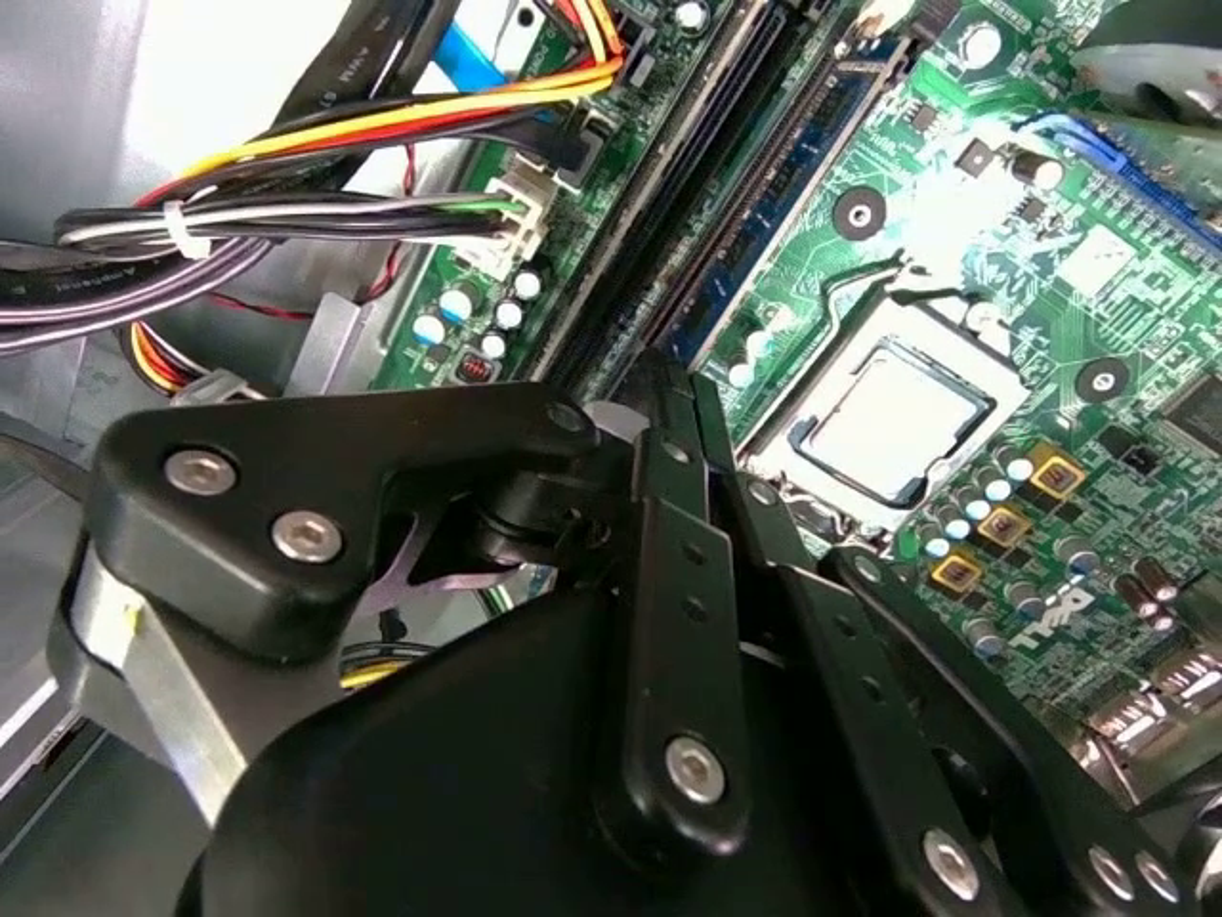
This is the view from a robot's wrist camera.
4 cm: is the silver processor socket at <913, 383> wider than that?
Yes.
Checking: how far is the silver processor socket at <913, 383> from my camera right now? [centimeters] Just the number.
18.4
